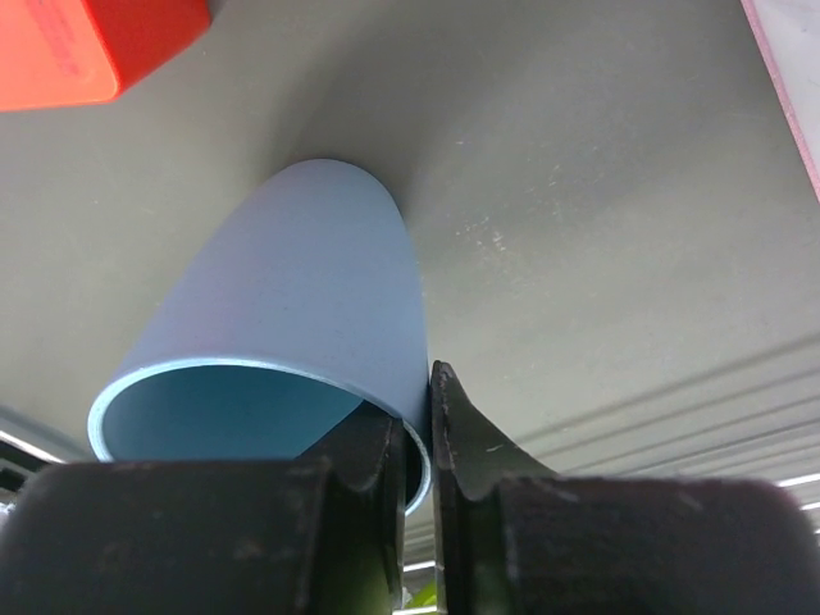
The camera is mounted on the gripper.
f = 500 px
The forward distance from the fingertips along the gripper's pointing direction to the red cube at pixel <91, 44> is 2.4 centimeters.
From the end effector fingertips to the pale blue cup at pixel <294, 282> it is 5.5 centimeters.
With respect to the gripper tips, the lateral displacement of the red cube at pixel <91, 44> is 6.7 centimeters left.
